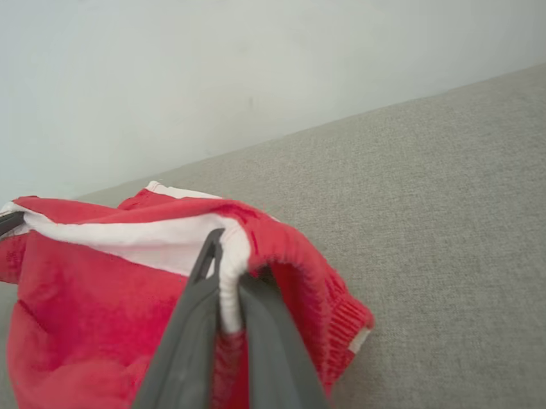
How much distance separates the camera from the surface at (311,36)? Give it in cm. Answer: I'd estimate 46.4 cm.
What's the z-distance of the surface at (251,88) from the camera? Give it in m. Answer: 0.520 m or so.
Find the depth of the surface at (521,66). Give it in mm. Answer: About 444 mm.
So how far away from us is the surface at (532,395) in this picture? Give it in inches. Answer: The surface at (532,395) sits about 4.6 in away.
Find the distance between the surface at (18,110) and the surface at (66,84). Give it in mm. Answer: That's roughly 158 mm.
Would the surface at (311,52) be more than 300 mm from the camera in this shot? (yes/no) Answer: Yes.
